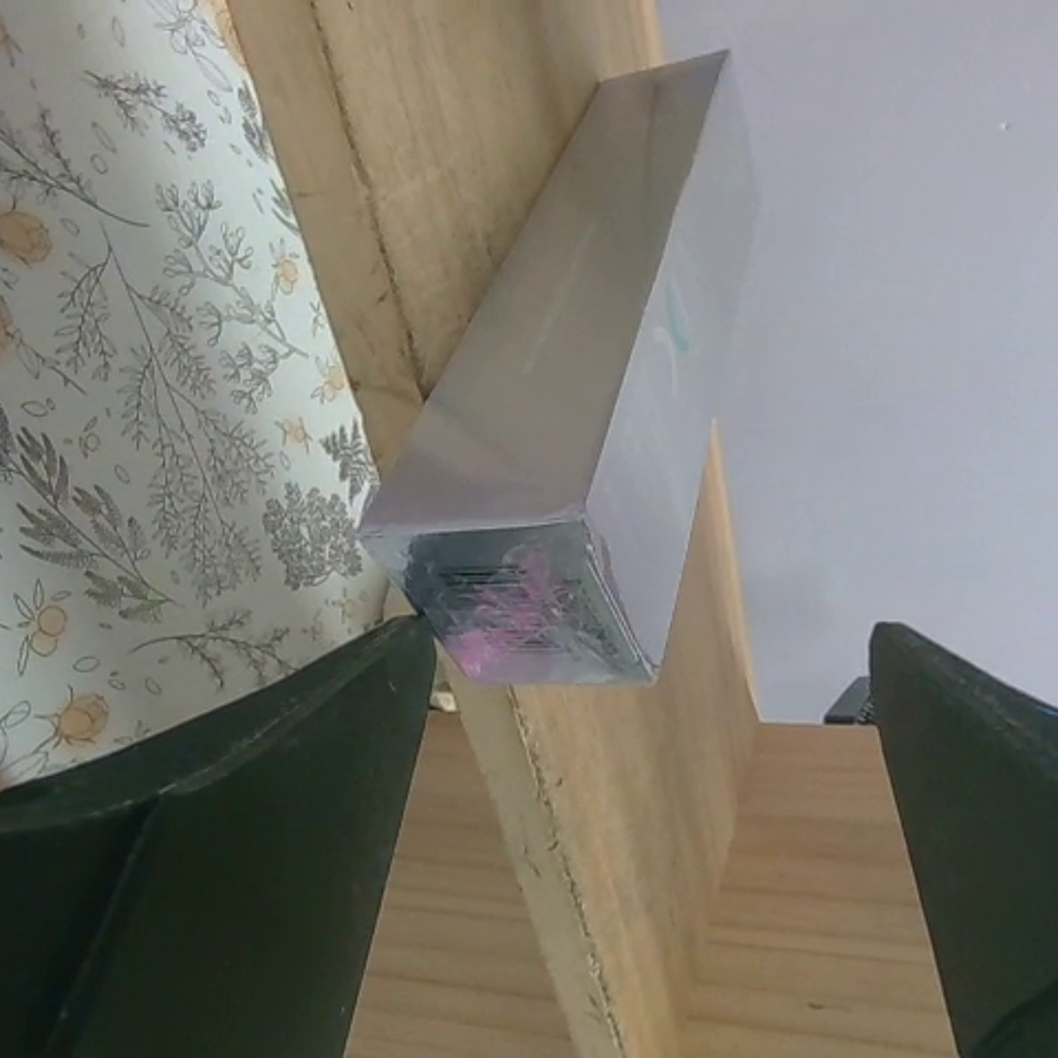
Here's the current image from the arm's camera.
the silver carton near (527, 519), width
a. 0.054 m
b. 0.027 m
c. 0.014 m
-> a
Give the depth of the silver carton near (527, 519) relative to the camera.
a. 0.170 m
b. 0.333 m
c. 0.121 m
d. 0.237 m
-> c
